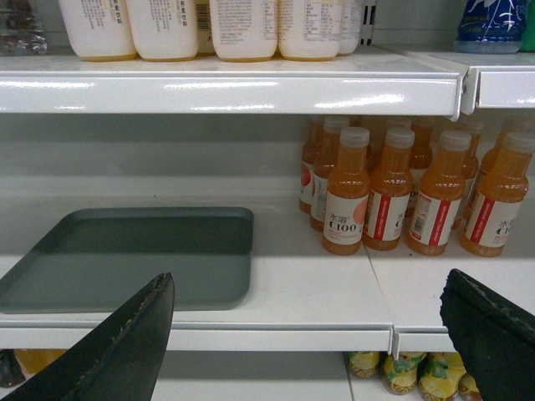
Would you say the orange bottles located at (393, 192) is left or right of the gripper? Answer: I'm going with right.
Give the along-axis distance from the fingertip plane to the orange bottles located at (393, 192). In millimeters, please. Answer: Approximately 367 millimetres.
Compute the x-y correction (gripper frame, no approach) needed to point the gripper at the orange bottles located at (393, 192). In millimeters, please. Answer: The gripper should go 164 millimetres right and 161 millimetres down.
